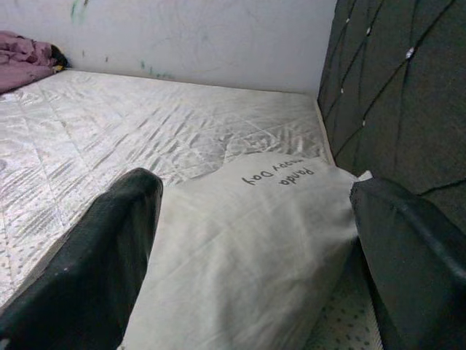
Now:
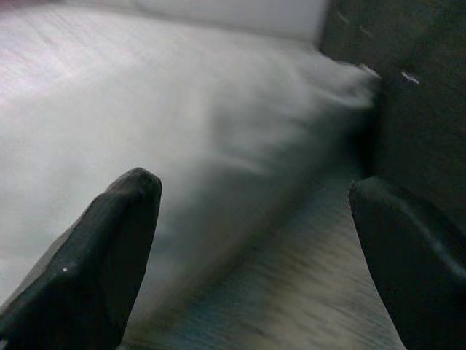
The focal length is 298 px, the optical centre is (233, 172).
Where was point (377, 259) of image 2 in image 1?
on the gripper
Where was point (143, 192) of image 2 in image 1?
on the gripper
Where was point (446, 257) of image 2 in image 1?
on the gripper
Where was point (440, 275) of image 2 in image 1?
on the gripper
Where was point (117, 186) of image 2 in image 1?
on the gripper
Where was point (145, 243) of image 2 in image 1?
on the gripper
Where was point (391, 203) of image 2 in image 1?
on the gripper
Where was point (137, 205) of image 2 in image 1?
on the gripper
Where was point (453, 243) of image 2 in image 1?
on the gripper
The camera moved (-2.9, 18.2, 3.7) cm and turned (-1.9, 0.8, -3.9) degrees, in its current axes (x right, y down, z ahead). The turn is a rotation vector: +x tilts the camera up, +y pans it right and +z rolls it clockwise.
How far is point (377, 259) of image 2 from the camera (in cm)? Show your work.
Same point in image 1: it moves with the camera, so can't triangulate
Depth: about 8.4 cm
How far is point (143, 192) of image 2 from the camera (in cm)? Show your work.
Same point in image 1: it moves with the camera, so can't triangulate
Depth: about 8.2 cm
